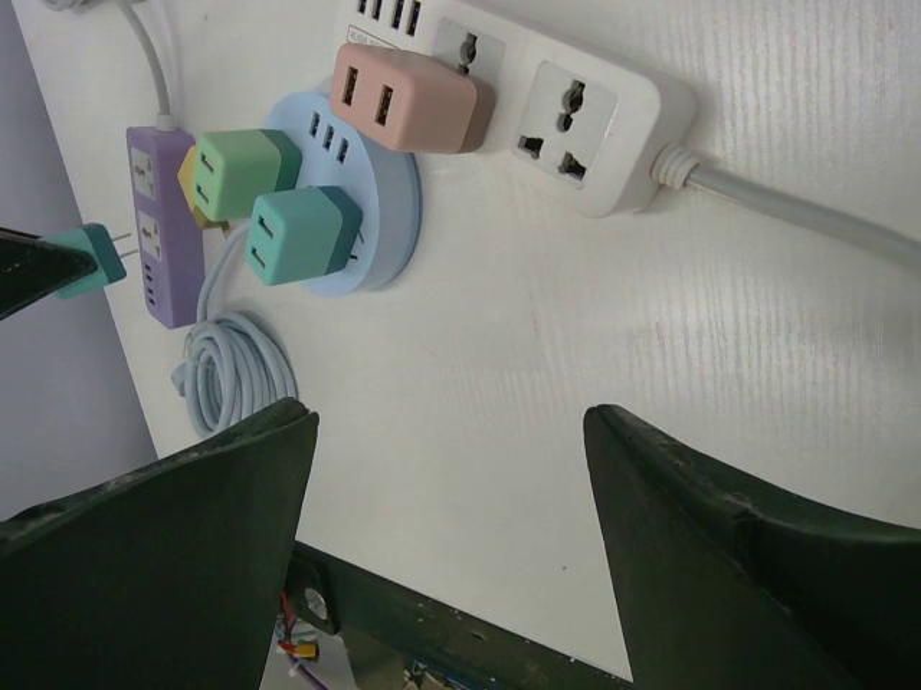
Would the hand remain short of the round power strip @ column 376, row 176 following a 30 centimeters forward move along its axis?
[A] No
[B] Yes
A
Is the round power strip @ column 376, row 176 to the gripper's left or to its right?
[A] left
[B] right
A
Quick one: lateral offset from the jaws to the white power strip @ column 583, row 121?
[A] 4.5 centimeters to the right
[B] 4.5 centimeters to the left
A
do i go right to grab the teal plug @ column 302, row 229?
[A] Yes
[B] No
B
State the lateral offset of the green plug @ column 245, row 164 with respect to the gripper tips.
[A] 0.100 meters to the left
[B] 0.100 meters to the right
A
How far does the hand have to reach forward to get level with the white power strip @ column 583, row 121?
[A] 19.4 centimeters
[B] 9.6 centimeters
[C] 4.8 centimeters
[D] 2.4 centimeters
B
